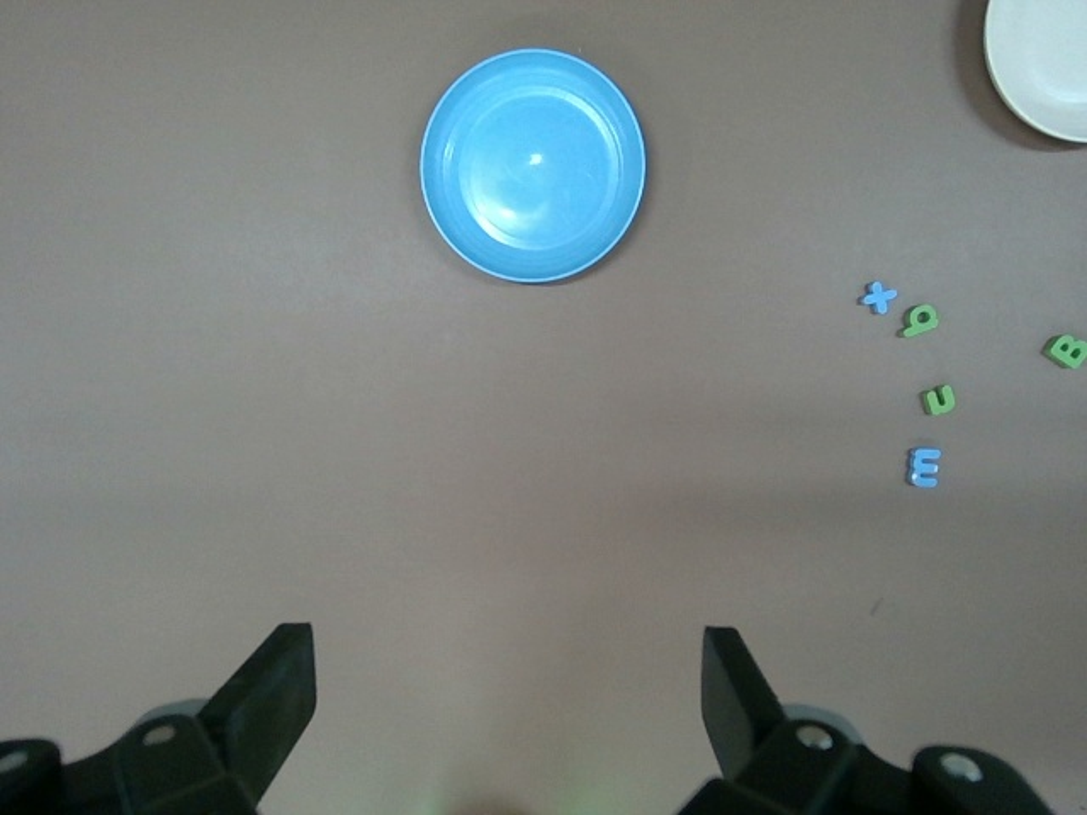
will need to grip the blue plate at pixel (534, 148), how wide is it 20.0 cm.
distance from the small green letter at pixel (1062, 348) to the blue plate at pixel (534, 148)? 52.4 cm.
